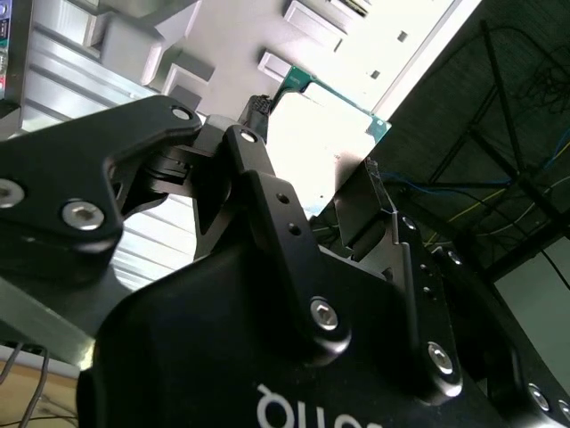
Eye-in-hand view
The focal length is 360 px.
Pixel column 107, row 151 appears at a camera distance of 7.9 cm.
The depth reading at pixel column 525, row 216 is 145.6 cm.
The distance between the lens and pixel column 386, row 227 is 12.6 cm.
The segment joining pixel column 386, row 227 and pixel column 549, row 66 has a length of 136.0 cm.
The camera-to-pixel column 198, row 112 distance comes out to 36.4 cm.
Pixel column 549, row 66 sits 111.0 cm from the camera.
